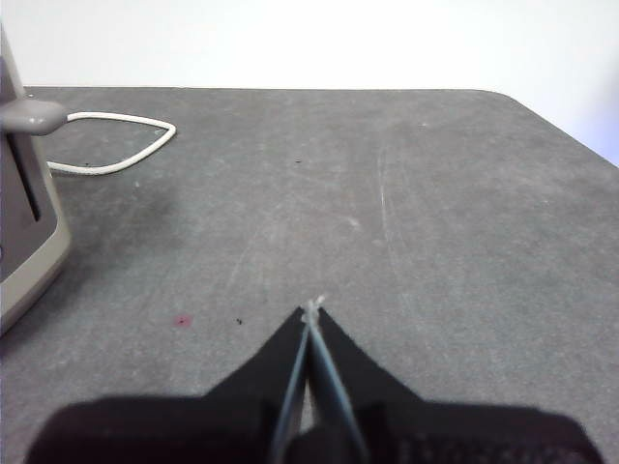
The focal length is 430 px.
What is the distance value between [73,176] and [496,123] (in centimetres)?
54.9

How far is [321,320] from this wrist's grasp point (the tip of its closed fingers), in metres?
0.015

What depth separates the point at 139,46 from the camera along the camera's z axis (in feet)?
2.231

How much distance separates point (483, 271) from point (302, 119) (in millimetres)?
364

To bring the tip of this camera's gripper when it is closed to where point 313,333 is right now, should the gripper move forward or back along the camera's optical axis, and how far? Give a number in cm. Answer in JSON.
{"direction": "back", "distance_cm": 2.4}

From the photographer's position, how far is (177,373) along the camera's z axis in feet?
0.828

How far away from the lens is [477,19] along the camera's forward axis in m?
0.695

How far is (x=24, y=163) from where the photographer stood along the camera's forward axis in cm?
25.5

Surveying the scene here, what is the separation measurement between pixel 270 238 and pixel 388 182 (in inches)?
6.38

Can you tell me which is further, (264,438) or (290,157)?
(290,157)

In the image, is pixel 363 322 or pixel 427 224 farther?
pixel 427 224

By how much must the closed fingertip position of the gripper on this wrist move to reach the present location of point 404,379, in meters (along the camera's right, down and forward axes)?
(0.052, 0.062, 0.123)

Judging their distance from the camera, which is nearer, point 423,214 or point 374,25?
point 423,214

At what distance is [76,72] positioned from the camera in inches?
27.29

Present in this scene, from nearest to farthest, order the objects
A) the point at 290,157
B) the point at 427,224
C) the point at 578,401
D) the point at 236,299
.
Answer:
the point at 578,401
the point at 236,299
the point at 427,224
the point at 290,157

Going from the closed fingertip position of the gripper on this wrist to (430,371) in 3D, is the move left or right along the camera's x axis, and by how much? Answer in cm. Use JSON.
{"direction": "right", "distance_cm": 6.8}

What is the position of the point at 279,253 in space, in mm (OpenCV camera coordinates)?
(-31, 19, 352)

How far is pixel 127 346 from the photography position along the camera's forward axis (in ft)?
0.876

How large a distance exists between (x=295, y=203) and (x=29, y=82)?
55.6 cm

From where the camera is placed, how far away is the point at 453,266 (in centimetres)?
34.8

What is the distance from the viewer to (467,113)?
666mm

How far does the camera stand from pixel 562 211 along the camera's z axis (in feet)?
1.407

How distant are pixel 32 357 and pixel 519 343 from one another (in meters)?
0.300

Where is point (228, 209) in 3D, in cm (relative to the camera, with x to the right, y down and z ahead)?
(-8.2, -2.0, 40.5)

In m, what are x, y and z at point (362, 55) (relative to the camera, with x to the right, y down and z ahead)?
(0.074, -0.287, 0.715)

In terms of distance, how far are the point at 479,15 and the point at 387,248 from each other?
0.523 m

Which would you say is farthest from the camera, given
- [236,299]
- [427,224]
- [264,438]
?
[427,224]
